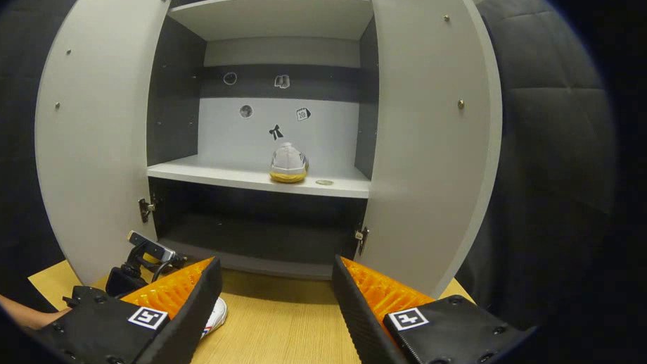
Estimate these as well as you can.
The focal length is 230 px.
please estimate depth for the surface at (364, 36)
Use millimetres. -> Approximately 482 millimetres.
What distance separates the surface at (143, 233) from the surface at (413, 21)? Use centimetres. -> I get 62.8 centimetres.
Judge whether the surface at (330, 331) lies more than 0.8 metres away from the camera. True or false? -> False
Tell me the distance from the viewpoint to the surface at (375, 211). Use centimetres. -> Maybe 35.2 centimetres.
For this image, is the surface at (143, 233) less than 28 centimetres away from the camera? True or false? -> False
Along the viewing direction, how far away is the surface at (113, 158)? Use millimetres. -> Close to 259 millimetres.
